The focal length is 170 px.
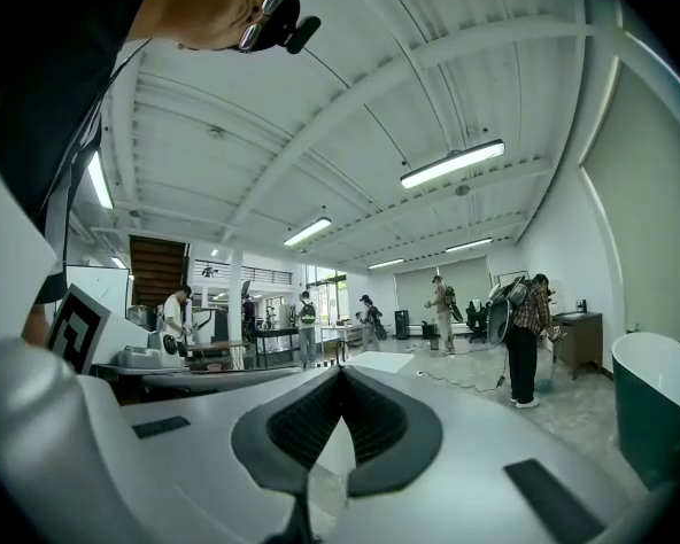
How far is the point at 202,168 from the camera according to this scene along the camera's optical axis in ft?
5.416

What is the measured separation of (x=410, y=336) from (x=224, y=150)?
645.5cm

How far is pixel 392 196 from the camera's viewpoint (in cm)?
259.9

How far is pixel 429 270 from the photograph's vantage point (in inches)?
196.13

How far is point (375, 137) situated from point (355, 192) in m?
0.949

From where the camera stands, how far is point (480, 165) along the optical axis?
5.862ft

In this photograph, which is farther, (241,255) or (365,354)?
(241,255)

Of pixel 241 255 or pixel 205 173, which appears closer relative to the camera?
pixel 205 173

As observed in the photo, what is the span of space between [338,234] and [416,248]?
7.459 feet

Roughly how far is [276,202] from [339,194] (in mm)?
1003

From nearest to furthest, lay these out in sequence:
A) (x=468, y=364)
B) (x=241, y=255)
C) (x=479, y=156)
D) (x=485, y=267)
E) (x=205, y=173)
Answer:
(x=479, y=156) → (x=205, y=173) → (x=468, y=364) → (x=241, y=255) → (x=485, y=267)

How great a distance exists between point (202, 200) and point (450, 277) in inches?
244.79

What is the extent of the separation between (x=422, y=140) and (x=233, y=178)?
233.1cm

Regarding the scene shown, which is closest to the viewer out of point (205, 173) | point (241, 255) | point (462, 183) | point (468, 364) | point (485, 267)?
point (205, 173)

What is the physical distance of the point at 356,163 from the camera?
1937 millimetres

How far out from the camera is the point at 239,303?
3.334 metres

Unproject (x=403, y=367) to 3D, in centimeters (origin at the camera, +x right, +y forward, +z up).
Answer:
(68.0, 163.7, -101.9)

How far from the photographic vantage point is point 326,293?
17.434 feet

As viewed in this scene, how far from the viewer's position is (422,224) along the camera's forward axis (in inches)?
137.72

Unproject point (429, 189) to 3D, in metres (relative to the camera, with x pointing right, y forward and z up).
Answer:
(1.374, 2.401, 1.288)

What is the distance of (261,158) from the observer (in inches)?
68.39

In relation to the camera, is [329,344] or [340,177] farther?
[329,344]

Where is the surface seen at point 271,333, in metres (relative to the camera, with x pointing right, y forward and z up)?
(-1.434, 3.372, -1.278)
